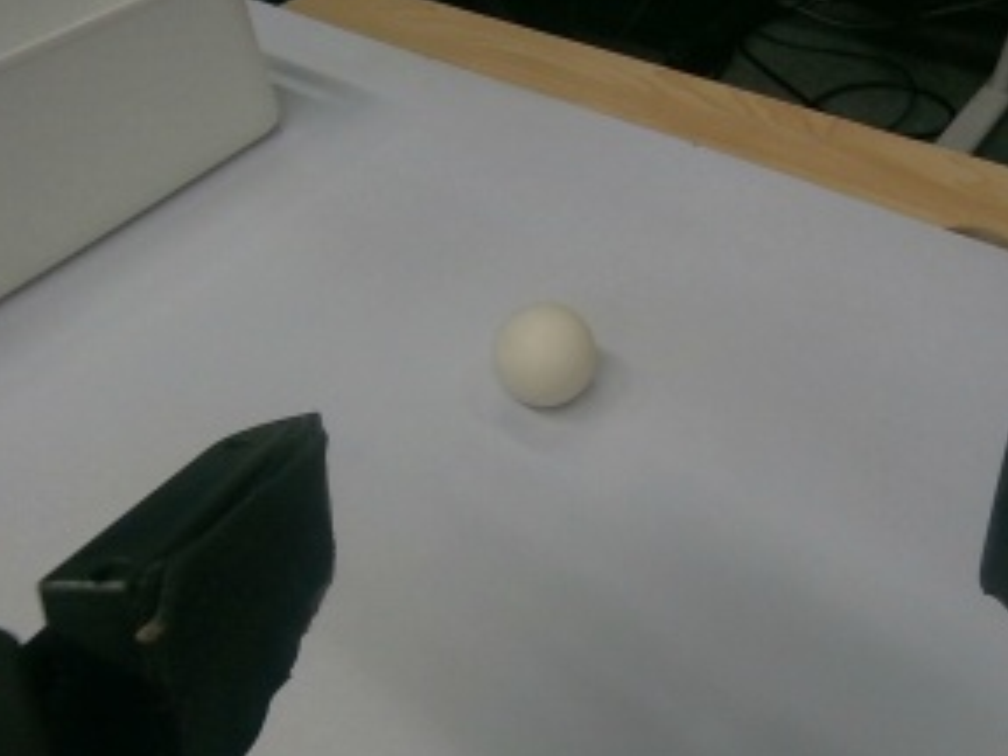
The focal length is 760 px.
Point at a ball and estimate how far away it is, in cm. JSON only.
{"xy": [547, 355], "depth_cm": 28.2}
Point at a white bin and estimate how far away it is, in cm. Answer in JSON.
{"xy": [33, 134], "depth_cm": 33.5}
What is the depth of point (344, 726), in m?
0.23
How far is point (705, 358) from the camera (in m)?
0.32
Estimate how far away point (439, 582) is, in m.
0.26
